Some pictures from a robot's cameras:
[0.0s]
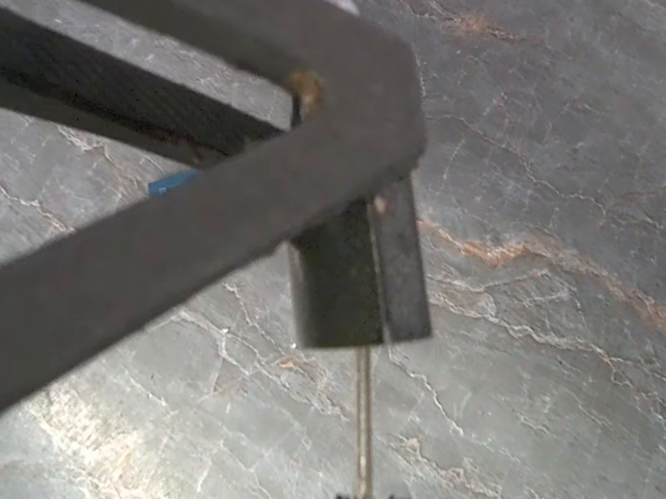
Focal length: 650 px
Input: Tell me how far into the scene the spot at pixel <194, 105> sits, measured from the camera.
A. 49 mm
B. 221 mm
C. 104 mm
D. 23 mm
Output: C
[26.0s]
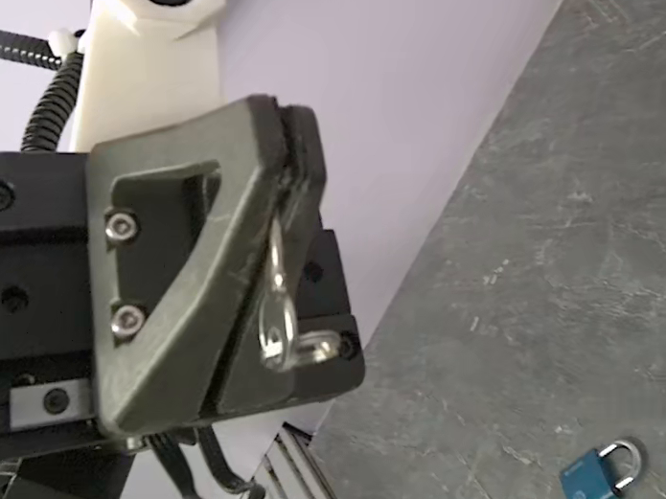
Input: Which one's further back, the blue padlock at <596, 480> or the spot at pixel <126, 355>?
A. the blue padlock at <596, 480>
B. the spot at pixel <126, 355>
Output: A
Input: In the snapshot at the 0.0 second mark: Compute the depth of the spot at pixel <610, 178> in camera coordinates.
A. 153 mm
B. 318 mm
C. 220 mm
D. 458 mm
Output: B
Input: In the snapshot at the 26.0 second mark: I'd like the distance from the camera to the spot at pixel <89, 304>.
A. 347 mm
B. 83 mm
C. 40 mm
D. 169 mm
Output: D
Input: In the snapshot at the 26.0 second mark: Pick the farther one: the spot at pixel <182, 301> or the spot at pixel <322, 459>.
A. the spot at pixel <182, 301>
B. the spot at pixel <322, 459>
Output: B
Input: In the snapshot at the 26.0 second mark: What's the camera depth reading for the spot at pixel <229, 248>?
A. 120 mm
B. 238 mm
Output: A
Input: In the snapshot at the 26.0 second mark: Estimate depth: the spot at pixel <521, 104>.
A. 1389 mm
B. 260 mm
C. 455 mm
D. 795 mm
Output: D
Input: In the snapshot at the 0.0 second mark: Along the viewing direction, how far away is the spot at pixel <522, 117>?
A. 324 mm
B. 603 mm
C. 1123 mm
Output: A
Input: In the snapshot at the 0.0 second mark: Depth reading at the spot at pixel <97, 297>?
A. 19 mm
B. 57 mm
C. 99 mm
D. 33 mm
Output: B
